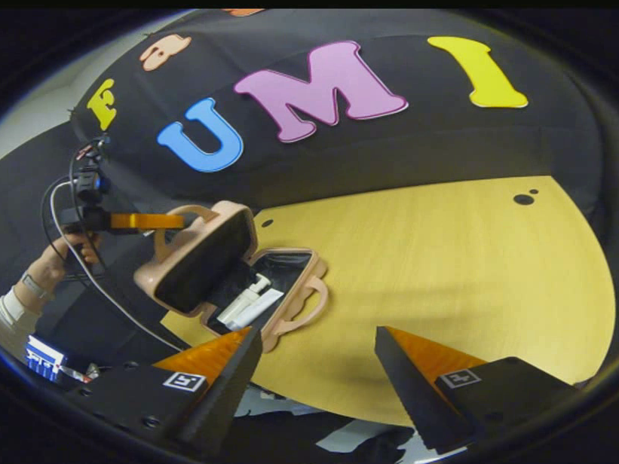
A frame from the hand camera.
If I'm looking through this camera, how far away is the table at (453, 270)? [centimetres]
Approx. 35.9 centimetres
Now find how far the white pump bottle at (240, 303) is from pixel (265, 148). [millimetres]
Approx. 535 millimetres
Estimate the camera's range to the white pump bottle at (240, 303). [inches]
Approx. 20.4 inches
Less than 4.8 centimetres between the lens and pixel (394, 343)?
No
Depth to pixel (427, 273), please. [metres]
Approx. 0.388 metres
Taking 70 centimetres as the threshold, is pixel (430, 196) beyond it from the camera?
No
